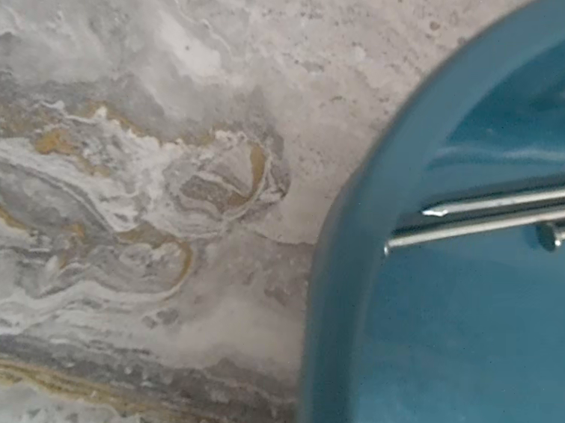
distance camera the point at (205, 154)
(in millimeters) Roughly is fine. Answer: Approximately 116 mm.
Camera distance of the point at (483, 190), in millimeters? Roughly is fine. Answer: Maybe 119 mm.
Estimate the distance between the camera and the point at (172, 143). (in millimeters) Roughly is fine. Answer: The camera is 115 mm from the point at (172, 143).
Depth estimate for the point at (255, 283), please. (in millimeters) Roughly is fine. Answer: Close to 119 mm.
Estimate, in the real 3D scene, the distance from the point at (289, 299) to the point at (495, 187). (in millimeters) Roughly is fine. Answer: 56 mm
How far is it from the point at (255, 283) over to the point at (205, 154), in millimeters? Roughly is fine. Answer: Around 30 mm.
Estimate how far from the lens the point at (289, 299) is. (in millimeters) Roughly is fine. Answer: Looks like 120 mm.
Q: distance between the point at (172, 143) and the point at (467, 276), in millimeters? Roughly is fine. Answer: Estimated: 76 mm.
